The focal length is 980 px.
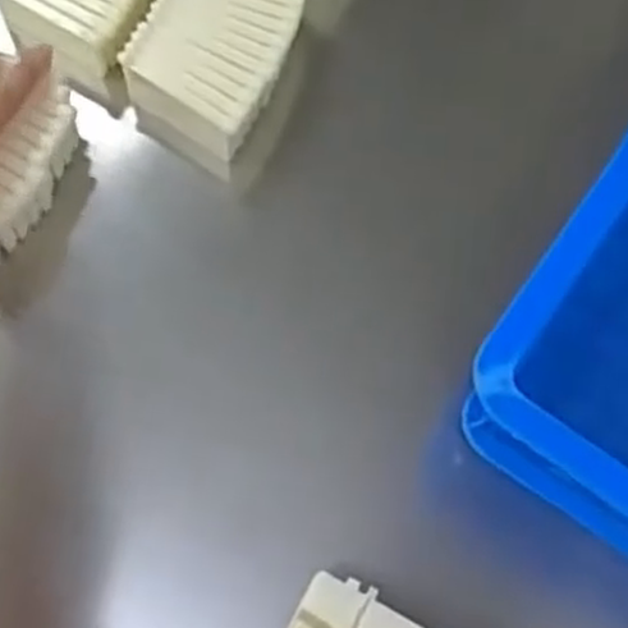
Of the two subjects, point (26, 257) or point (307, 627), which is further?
point (26, 257)

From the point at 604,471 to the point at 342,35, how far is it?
1.047 feet

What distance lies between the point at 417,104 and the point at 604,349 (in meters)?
0.193

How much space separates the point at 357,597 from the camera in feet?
1.287

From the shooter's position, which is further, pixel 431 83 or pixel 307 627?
pixel 431 83

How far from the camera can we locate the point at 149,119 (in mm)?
561

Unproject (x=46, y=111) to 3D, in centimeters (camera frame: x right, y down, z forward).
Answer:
(-14.1, -10.6, 50.8)

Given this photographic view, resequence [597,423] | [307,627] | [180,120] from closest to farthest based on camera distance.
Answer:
[307,627] < [597,423] < [180,120]

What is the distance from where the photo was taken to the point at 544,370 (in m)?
0.504

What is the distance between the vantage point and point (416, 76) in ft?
1.971

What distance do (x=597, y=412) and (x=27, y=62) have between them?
34.6 centimetres

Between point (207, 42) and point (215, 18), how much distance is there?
17 mm

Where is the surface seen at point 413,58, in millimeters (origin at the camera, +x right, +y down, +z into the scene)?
(62, -159, 601)

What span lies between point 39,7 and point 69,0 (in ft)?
0.061

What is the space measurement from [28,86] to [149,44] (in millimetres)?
70

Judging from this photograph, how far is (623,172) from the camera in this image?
0.445 meters

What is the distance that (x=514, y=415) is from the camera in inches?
16.02

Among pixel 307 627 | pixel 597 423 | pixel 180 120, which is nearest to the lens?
pixel 307 627

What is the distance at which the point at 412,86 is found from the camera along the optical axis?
598mm

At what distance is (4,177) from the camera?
0.496m

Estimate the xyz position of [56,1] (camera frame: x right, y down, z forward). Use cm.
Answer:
(-14.4, -17.5, 53.8)

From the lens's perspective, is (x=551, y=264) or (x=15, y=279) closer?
(x=551, y=264)

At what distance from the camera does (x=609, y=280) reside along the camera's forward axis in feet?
1.702
